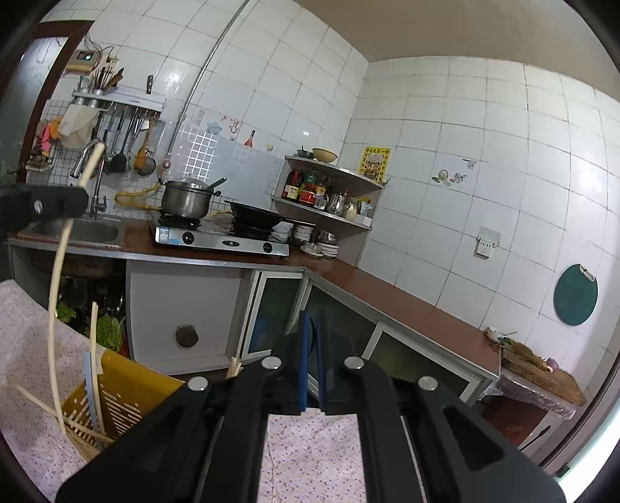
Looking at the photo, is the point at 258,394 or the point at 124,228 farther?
the point at 124,228

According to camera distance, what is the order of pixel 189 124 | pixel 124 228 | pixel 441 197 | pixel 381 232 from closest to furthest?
pixel 124 228 → pixel 189 124 → pixel 441 197 → pixel 381 232

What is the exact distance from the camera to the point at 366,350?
3.310ft

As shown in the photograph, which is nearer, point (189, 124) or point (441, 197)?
point (189, 124)

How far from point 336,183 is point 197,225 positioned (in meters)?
1.159

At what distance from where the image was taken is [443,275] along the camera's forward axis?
1.314 metres

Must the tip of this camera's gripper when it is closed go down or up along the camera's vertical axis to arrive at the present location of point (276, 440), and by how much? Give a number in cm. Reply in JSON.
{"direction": "down", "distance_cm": 24.2}

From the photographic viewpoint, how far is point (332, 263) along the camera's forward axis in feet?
5.343

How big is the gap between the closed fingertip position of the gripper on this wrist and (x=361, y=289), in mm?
1141

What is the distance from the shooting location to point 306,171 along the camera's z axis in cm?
168.8

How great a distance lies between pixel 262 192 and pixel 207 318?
0.957 meters

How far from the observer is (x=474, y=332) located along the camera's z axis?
3.337ft

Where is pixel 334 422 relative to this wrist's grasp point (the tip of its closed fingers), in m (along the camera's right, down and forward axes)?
(0.039, 0.257, 0.212)

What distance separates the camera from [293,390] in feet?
0.231

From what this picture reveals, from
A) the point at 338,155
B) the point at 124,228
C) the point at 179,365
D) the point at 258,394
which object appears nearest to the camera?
the point at 258,394

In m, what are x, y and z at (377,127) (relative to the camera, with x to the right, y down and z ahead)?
(0.546, -1.047, 1.721)

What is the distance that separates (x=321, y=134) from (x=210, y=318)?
159.4cm

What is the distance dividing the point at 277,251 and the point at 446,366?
0.969 meters

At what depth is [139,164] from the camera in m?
0.954

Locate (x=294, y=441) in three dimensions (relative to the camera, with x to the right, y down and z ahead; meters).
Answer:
(-0.025, 0.285, 0.280)

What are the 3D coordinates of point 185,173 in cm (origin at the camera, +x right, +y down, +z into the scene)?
(-74.6, -47.8, 122.3)

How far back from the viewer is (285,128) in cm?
155.7

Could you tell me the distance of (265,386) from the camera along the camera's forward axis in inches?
2.71

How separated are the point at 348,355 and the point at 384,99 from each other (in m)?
2.193

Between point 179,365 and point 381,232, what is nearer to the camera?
point 179,365

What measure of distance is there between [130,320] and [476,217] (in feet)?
6.164

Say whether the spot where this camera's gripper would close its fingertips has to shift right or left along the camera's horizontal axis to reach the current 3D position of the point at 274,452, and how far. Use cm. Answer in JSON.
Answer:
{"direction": "left", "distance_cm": 5.4}
